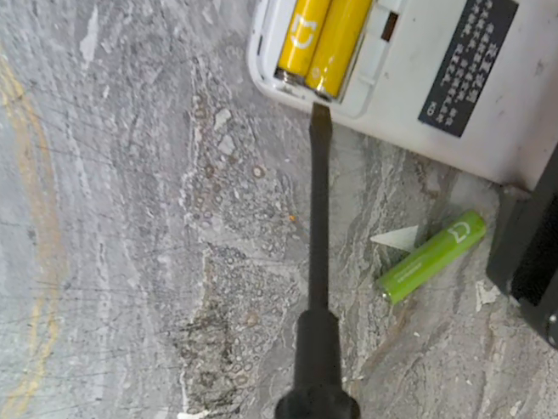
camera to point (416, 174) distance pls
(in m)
0.198 m.

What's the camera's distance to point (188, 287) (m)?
0.179 m.

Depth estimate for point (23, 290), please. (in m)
0.163 m.

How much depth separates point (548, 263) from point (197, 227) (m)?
0.046 m.

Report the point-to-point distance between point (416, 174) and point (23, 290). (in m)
0.128 m.

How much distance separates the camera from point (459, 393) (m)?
0.226 m.

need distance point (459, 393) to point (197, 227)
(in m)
0.130 m.

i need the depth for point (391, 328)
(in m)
0.208 m.

